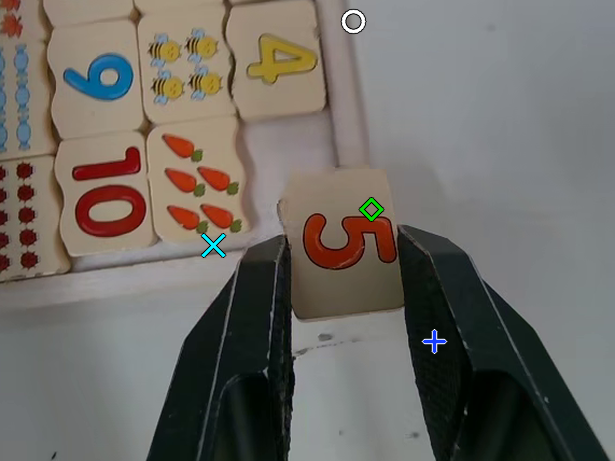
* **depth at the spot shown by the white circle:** 129mm.
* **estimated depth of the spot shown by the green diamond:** 99mm.
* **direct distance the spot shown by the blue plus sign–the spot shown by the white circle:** 101mm.
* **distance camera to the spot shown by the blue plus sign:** 75mm.
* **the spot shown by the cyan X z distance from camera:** 126mm.
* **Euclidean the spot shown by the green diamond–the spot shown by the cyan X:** 52mm.
